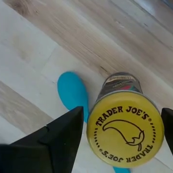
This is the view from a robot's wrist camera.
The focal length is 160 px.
the turquoise plastic spoon at (72, 93) offset from gripper (L/R)	Left: 55 millimetres
the turquoise plastic spoon at (72, 93) forward separation from the jaw tips along the tool axis	82 millimetres
fingertips → the yellow printed lid at (126, 129)	26 millimetres
